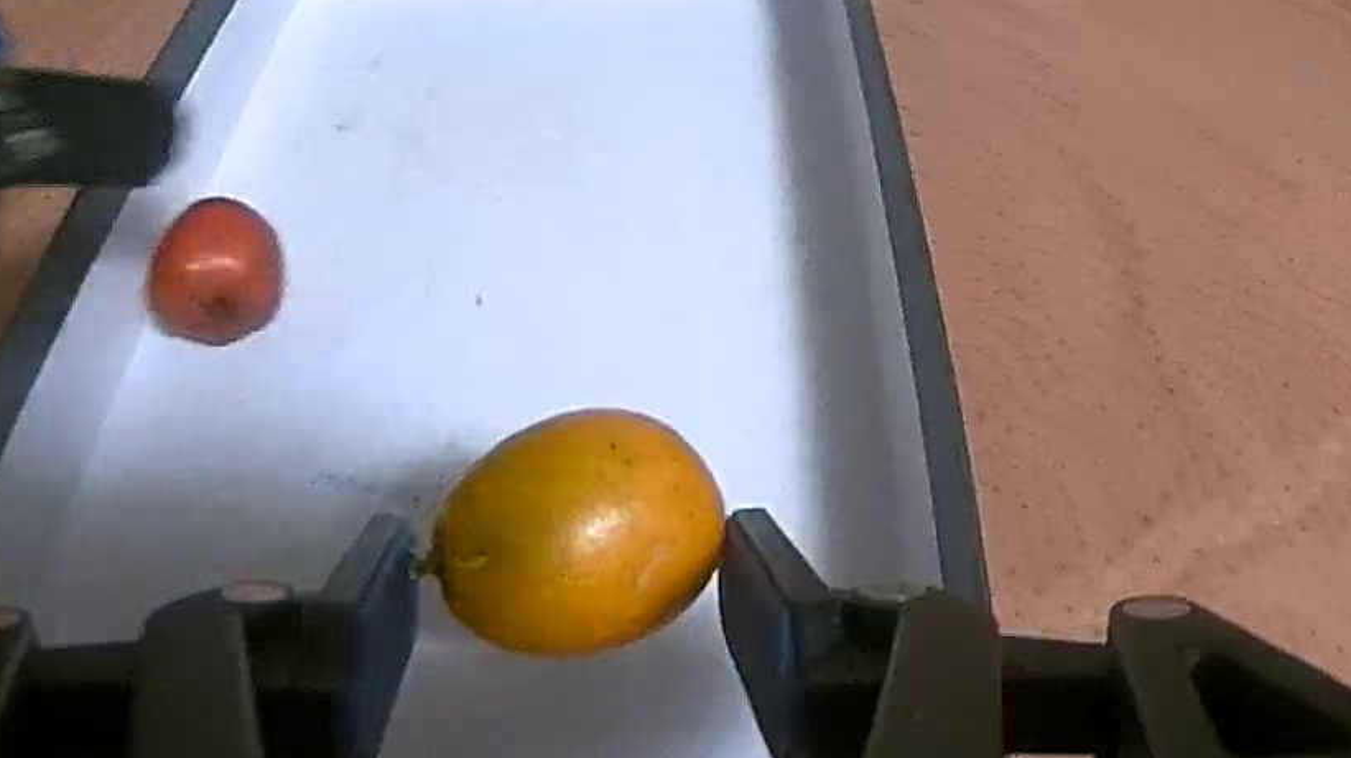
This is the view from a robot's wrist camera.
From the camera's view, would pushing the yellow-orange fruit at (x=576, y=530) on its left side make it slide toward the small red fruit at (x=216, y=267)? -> no
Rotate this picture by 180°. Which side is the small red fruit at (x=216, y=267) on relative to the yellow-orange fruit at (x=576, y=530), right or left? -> right
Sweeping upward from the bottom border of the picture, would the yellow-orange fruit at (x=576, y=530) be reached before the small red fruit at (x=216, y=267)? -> yes
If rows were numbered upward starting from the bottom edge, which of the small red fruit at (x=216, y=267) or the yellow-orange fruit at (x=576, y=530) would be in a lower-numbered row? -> the yellow-orange fruit
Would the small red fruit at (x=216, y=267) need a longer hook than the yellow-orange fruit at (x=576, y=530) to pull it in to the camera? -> yes
